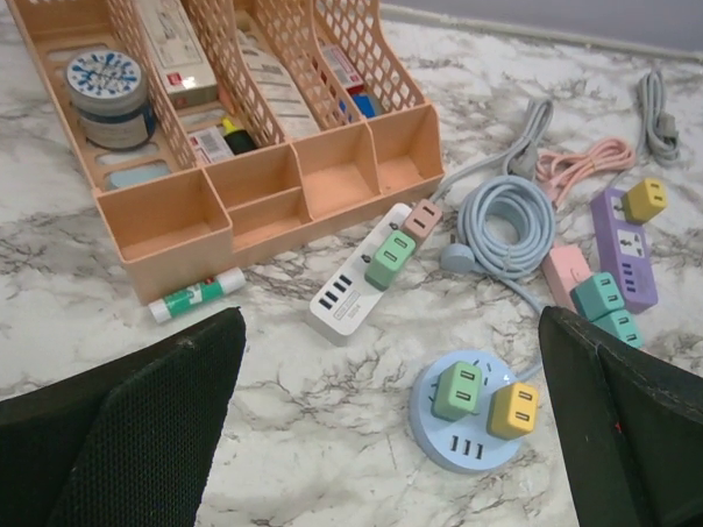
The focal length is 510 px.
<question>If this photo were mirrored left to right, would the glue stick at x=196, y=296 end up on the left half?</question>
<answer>no</answer>
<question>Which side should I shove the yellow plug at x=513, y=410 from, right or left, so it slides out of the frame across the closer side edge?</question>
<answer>left</answer>
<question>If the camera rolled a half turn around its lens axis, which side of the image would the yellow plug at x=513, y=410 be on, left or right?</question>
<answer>left</answer>
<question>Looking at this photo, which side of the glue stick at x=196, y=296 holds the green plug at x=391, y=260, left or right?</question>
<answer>right</answer>
